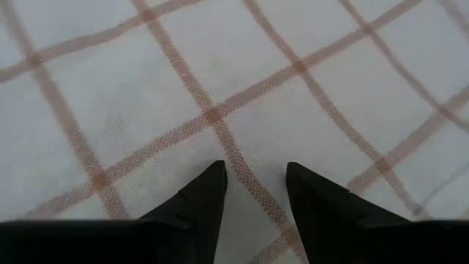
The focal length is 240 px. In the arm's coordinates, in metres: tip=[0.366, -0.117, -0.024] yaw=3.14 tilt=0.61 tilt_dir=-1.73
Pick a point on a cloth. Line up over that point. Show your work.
Cloth: at (219, 73)
Going straight down, the gripper lands at: (256, 177)
Offset right in the image ≈ -0.018 m
Offset up in the image ≈ 0.053 m
Image right, in the arm's axes = (cos(yaw), sin(yaw)) = (cos(3.14), sin(3.14)) = (-1.000, 0.002)
Image up, in the arm's axes = (-sin(yaw), cos(yaw)) = (-0.002, -1.000)
Move = offset right × image right + offset up × image up = -0.018 × (-1.000, 0.002) + 0.053 × (-0.002, -1.000) = (0.018, -0.053) m
Target = tip + move = (0.366, -0.117) + (0.018, -0.053) = (0.384, -0.170) m
Length of the move = √(0.018² + (-0.053)²) = 0.056 m
Lined up before the move (within 0.02 m)? 0.056 ≥ 0.02, so no
